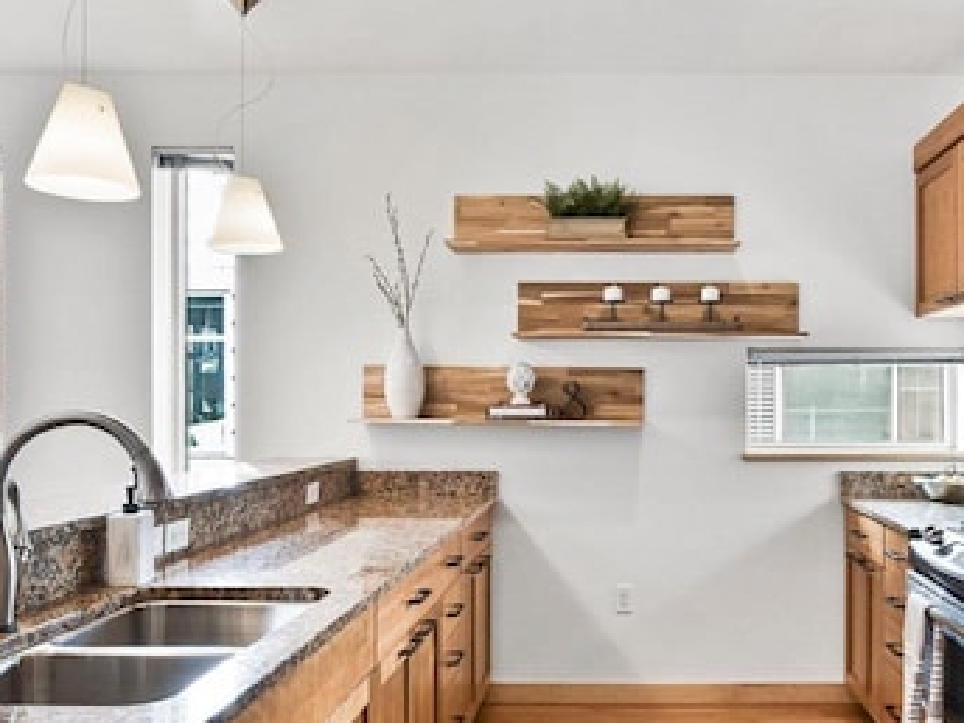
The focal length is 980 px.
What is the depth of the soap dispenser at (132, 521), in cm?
219.7
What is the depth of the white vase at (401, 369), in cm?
410.9
